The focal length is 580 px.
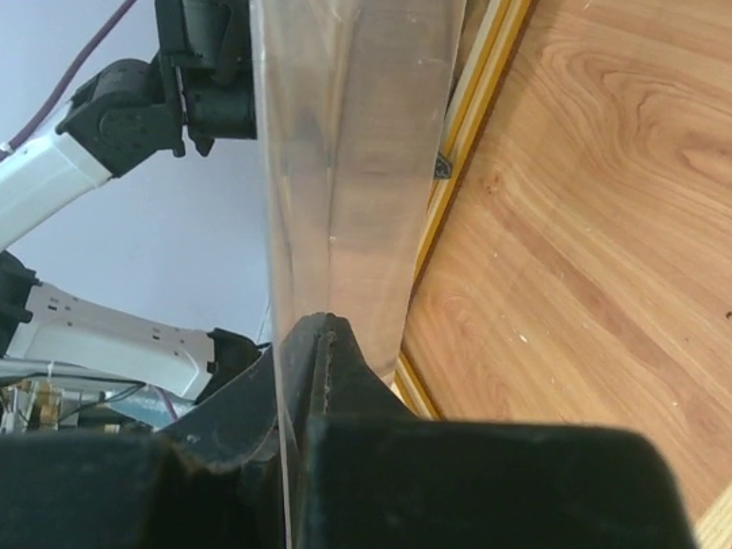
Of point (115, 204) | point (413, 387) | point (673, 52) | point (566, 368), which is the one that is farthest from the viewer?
point (115, 204)

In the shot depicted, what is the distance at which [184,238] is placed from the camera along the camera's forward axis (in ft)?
2.956

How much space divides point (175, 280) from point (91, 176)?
0.519m

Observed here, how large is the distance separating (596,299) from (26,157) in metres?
0.412

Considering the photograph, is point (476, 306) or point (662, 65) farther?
point (476, 306)

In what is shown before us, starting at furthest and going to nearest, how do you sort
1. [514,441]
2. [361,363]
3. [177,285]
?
1. [177,285]
2. [361,363]
3. [514,441]

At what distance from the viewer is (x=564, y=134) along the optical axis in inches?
14.86

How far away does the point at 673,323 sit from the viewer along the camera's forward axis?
0.941 ft

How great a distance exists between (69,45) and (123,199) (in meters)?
0.224

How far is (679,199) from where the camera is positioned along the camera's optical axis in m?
0.293

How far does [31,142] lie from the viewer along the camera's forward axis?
1.401ft

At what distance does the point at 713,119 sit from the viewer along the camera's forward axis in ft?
0.925

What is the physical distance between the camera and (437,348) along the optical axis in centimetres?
48.0

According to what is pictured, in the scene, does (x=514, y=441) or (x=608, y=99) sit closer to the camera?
(x=514, y=441)

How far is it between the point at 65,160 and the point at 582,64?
37.0 centimetres

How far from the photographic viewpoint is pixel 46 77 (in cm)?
72.6

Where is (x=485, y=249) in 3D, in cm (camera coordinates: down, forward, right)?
(-1.9, 44.2, 8.9)

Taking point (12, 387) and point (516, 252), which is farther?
point (12, 387)

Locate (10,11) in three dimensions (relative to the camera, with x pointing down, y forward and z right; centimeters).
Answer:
(-32.4, 67.8, -43.8)

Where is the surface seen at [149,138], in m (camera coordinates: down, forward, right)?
(-0.101, 0.421, -0.161)

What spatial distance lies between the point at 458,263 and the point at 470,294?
34 mm

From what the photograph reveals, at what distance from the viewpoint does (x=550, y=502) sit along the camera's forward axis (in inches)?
1.25

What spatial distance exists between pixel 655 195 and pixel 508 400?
16.0 cm
